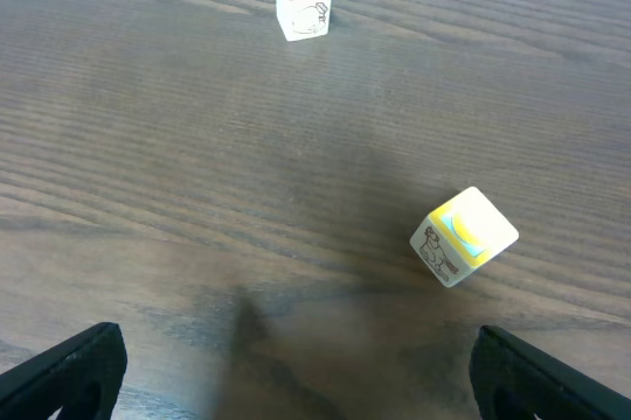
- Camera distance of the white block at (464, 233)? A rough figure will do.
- Close to 0.16 m.
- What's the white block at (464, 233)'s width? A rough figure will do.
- 0.04 m or so.
